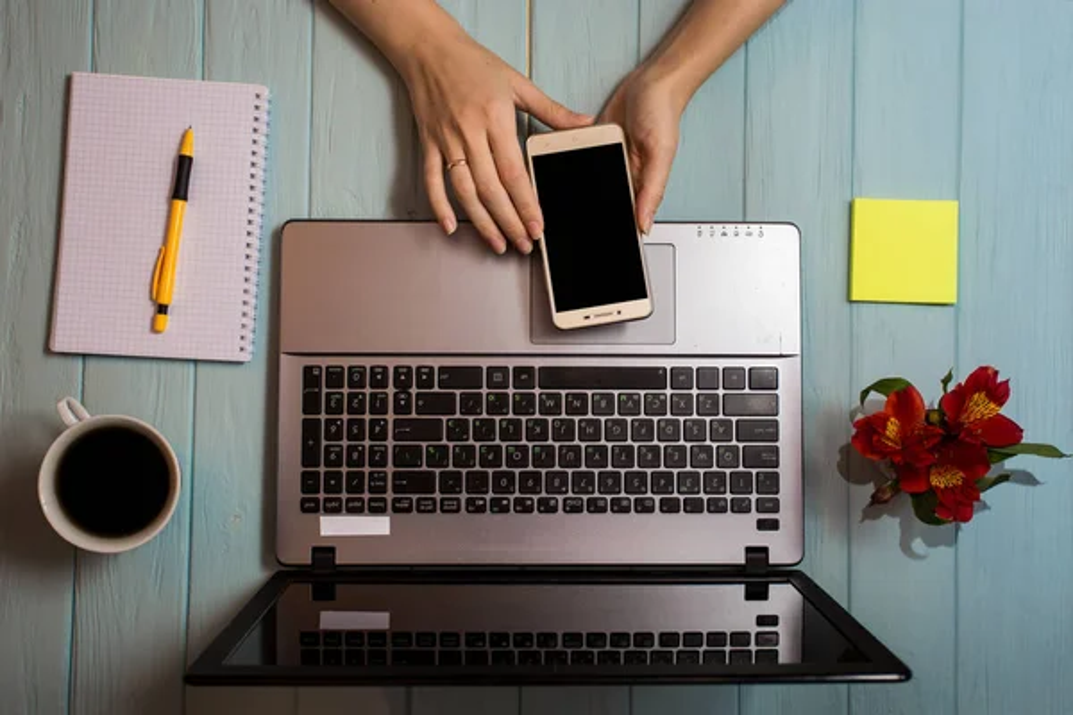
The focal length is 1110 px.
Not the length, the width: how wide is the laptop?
approximately 374 mm

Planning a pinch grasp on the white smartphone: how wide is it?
approximately 71 mm

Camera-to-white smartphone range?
approximately 786 mm

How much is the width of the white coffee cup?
approximately 97 mm

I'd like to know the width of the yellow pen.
approximately 12 mm

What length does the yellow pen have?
approximately 149 mm

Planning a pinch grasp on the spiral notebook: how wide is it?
approximately 145 mm

